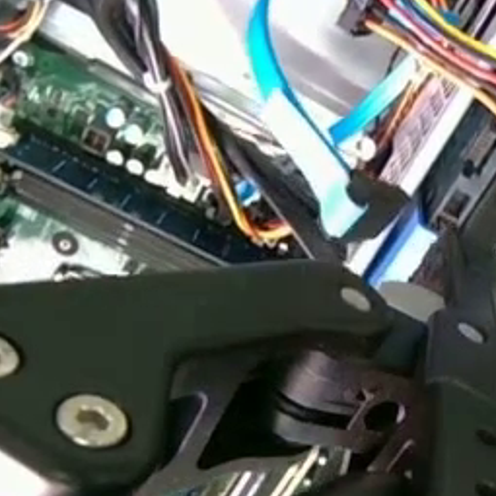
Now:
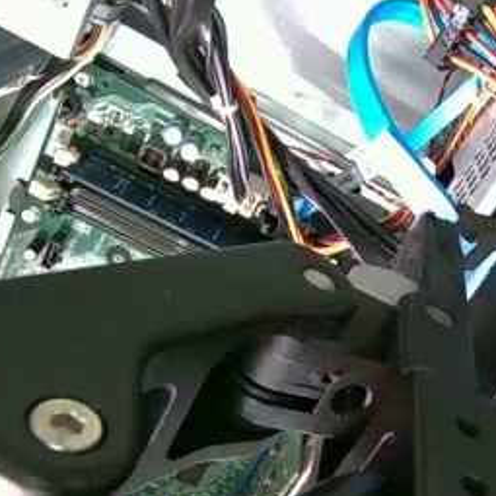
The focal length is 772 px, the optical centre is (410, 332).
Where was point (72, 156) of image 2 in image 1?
[11, 137]
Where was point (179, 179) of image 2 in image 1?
[123, 162]
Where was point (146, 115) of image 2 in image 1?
[89, 96]
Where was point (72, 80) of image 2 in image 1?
[10, 59]
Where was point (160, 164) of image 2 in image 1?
[103, 146]
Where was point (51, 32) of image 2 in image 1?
out of view
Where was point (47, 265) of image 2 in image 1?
out of view
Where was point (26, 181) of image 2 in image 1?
out of view
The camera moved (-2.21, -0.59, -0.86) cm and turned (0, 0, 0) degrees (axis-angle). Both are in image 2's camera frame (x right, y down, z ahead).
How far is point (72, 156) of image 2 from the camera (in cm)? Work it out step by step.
Match in image 1: (11, 137)
Lens distortion: small
Without the rotation = (11, 137) rotated by (0, 0, 0) degrees = (11, 137)
Disparity in x = 11 - 72 = -61 px
Pixels from centre = 11 - 410 = -399 px
Depth = (focal length * move right - pixels from centre * move ahead) / disparity = (772 * (-2.21) - (-399) * (-0.86)) / (-61) = (-1706.12 - 343.14) / (-61) = -2049.26 / (-61) = 33.6 cm
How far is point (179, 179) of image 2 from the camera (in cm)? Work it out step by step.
Match in image 1: (123, 162)
Lens distortion: small
Without the rotation = (123, 162) rotated by (0, 0, 0) degrees = (123, 162)
Disparity in x = 123 - 179 = -56 px
Pixels from centre = 123 - 410 = -287 px
Depth = (focal length * move right - pixels from centre * move ahead) / disparity = (772 * (-2.21) - (-287) * (-0.86)) / (-56) = (-1706.12 - 246.82) / (-56) = -1952.94 / (-56) = 34.9 cm
